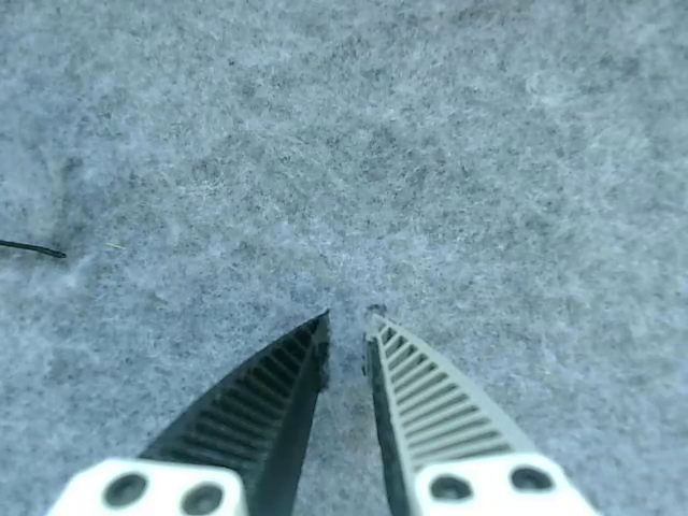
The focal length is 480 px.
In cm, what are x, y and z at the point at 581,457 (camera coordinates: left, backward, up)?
(-6.1, -12.6, -5.2)

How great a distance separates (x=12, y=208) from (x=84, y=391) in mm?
60

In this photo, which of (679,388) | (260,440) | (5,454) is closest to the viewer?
(260,440)

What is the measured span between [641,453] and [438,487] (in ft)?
0.264

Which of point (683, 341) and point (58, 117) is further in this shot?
point (58, 117)

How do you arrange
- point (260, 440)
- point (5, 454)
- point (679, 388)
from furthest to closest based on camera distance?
1. point (5, 454)
2. point (679, 388)
3. point (260, 440)

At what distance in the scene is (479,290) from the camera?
13.0 centimetres

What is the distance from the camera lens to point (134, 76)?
14.5 centimetres

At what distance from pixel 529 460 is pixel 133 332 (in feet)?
0.364

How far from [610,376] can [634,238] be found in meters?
0.037

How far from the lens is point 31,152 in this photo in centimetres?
14.7

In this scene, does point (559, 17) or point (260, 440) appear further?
point (559, 17)

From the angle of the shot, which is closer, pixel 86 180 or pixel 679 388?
pixel 679 388

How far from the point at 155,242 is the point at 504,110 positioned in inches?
4.13

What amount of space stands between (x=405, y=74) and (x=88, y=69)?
0.095m

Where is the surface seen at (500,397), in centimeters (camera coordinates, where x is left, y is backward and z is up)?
(-4.1, -12.9, -3.7)

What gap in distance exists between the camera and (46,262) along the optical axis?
0.476ft

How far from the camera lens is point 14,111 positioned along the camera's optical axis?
0.149 metres

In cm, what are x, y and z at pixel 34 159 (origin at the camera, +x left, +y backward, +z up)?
(9.3, -14.7, 2.9)

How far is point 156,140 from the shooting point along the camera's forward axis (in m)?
0.143

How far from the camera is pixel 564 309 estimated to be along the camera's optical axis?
0.128 m

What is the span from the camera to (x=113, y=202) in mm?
143

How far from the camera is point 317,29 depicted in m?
0.139
